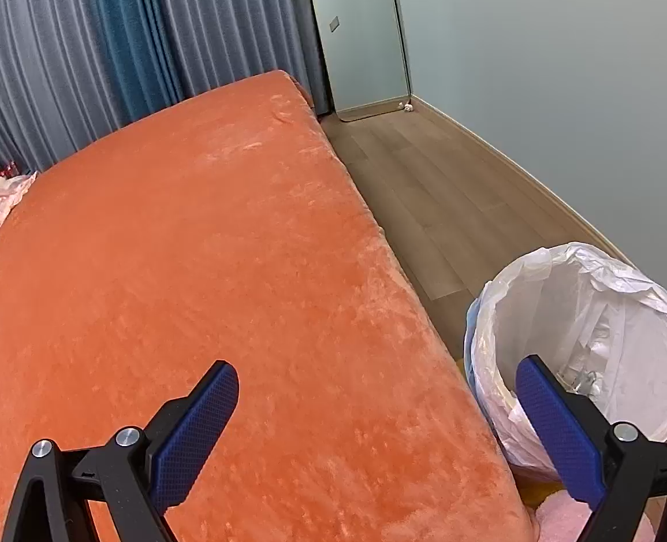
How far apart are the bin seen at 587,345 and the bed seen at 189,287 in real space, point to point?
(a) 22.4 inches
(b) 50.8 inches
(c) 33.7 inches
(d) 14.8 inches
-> a
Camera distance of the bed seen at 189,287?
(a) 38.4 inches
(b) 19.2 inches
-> b
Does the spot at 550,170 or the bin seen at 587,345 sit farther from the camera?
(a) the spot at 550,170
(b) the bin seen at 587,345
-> a
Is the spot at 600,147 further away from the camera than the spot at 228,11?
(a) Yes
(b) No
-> b
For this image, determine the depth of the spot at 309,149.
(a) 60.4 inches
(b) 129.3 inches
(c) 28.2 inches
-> c
